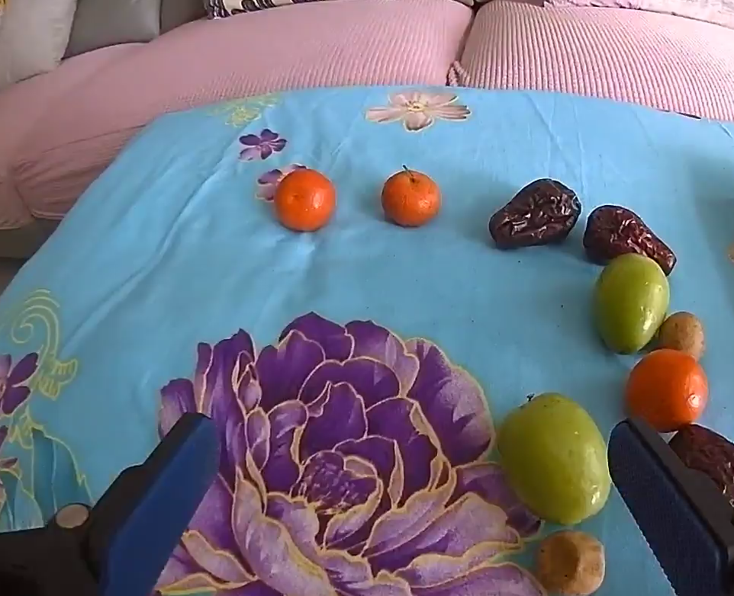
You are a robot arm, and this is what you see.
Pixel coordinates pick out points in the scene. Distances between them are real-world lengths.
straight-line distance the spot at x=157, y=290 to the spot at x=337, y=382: 133 mm
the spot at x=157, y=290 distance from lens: 261 mm
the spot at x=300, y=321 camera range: 233 mm
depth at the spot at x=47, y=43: 905 mm
